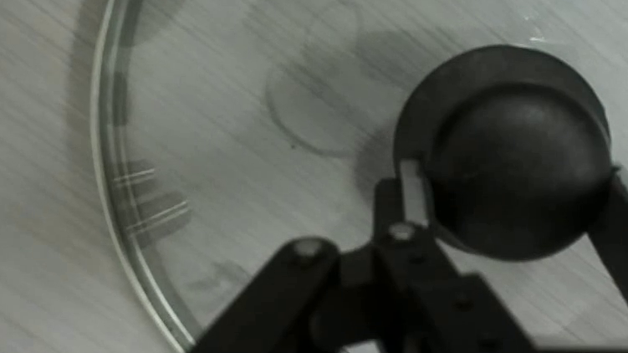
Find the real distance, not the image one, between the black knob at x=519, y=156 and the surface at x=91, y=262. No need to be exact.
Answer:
About 159 millimeters.
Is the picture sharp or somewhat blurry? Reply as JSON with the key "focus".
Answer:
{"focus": "somewhat blurry"}
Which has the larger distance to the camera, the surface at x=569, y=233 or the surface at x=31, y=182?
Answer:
The surface at x=31, y=182.
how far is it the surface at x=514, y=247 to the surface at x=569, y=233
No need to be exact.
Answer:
About 14 millimeters.
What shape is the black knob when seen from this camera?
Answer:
Round
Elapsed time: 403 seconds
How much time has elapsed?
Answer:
403 seconds
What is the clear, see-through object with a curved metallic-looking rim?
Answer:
A glass lid
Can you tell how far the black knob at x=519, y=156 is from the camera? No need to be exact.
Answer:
About 144 millimeters.
